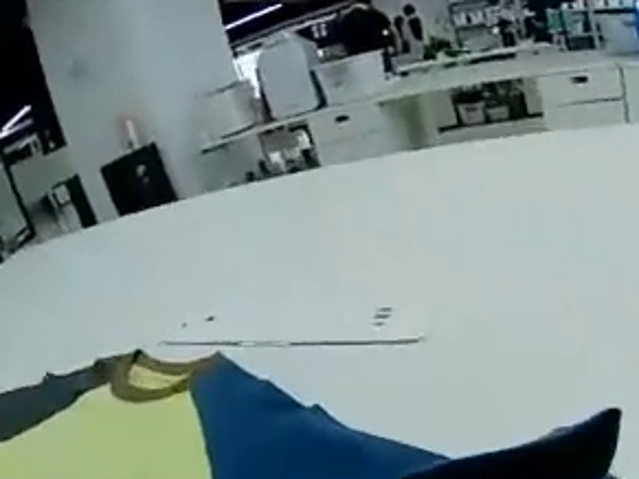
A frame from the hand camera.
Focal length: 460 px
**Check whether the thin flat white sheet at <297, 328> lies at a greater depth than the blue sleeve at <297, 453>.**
yep

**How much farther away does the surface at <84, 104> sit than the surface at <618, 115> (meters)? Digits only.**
1.19

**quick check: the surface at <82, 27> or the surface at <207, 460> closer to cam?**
surface at <207, 460>

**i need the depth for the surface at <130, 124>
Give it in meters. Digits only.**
2.76

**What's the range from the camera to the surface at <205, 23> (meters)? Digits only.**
3.15

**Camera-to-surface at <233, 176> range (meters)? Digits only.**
3.17

